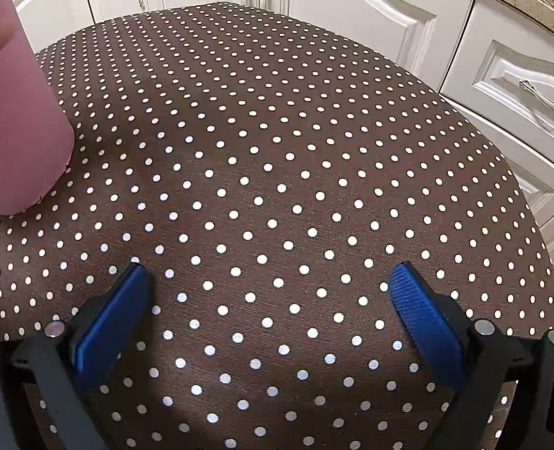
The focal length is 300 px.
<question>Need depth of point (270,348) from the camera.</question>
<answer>Roughly 10.2 cm</answer>
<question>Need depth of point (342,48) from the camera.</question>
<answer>Roughly 19.7 cm</answer>
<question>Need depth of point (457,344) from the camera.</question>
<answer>Roughly 6.8 cm</answer>
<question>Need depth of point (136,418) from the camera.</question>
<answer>Roughly 8.4 cm</answer>
